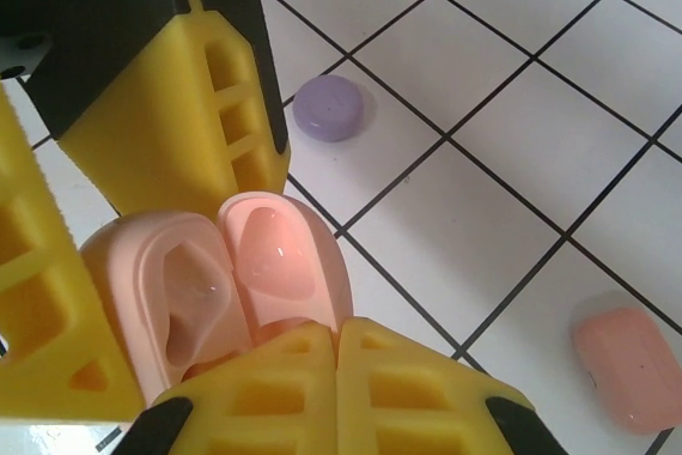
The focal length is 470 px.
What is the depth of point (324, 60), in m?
0.364
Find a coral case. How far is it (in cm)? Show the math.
Pixel: (632, 366)
Edge pixels: (595, 389), (671, 351)
Apparent size = √((671 − 595)² + (389 − 351)²) = 85 px
Physical size ≈ 4.5 cm
Depth = focal length × physical size ÷ apparent size = 470 × 4.5 ÷ 85 = 24.9 cm
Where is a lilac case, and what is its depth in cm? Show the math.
Pixel: (329, 109)
Edge pixels: (293, 108), (363, 108)
Apparent size = 363 − 293 = 70 px
Physical size ≈ 4.8 cm
Depth = focal length × physical size ÷ apparent size = 470 × 4.8 ÷ 70 = 32.2 cm
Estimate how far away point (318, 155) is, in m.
0.329
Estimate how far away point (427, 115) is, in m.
0.339
